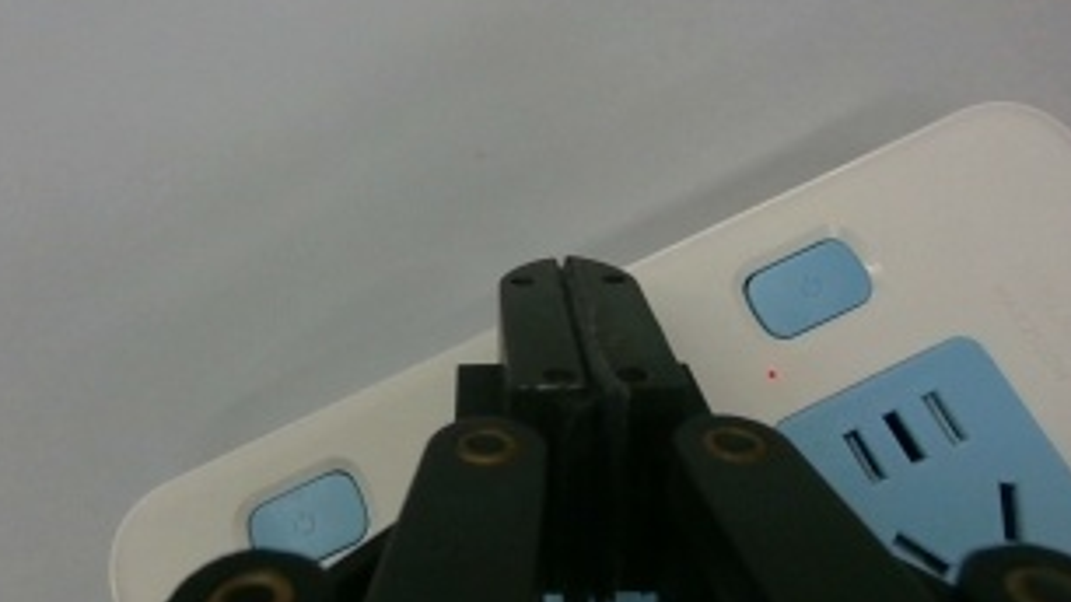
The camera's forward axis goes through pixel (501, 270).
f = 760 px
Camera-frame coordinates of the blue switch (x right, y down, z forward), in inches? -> (1.9, 0.1, 4.6)
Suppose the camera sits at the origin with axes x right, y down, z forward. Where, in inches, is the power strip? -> (2.9, -0.1, 4.6)
